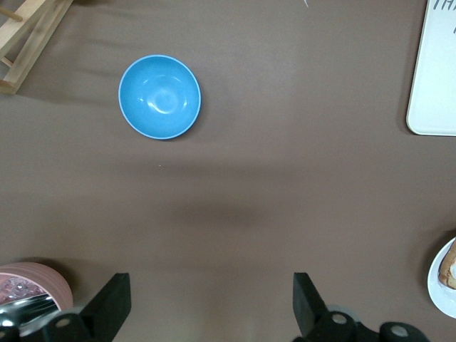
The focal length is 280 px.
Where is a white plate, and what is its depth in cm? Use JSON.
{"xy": [442, 295], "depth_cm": 59.4}
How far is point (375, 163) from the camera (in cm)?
54.3
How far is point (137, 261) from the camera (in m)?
0.575
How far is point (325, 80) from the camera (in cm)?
50.3
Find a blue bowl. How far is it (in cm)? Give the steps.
Position in the image: (159, 89)
Endpoints: (159, 55), (159, 139)
Apparent size = 139 − 55 = 84 px
Real size ≈ 13.8 cm
Distance from the camera = focal length × real size / apparent size = 280 × 13.8 / 84 = 46.0 cm
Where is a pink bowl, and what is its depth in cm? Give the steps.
Position in the image: (43, 276)
Endpoints: (10, 263), (72, 298)
Apparent size = √((72 − 10)² + (298 − 263)²) = 71 px
Real size ≈ 13.4 cm
Distance from the camera = focal length × real size / apparent size = 280 × 13.4 / 71 = 52.8 cm
